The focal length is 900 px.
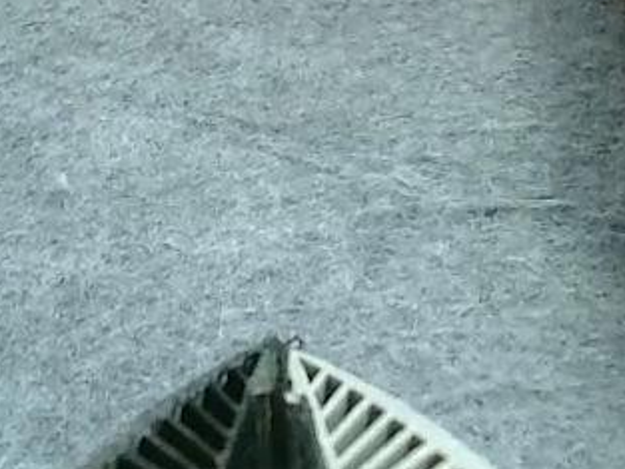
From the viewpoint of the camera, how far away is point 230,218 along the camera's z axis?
0.230 metres

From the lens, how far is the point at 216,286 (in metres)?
0.220

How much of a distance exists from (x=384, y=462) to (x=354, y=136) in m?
0.146

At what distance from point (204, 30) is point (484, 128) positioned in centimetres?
8.9

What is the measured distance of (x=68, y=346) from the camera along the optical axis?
217 mm

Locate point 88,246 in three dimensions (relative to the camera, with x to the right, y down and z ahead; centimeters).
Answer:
(-5.7, 0.3, 23.1)

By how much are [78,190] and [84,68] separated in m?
0.044

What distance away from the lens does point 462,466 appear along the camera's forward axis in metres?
0.099

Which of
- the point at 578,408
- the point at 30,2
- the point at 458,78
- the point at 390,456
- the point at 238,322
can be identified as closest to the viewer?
the point at 390,456

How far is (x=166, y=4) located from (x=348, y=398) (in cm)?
18.8

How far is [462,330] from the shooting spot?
0.677 ft

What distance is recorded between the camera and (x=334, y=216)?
0.745 ft

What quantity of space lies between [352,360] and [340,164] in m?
0.056

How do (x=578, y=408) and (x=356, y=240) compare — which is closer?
(x=578, y=408)

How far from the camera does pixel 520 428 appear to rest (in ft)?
0.632

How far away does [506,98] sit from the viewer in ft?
0.789

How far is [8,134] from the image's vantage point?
9.99 inches

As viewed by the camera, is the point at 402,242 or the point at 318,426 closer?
the point at 318,426

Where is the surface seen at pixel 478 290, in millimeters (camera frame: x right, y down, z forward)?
(39, 13, 211)

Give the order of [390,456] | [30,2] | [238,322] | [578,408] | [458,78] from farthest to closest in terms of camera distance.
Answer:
[30,2]
[458,78]
[238,322]
[578,408]
[390,456]

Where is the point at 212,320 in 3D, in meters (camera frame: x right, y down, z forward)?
(-0.024, 0.020, 0.216)

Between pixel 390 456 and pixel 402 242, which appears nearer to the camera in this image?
pixel 390 456
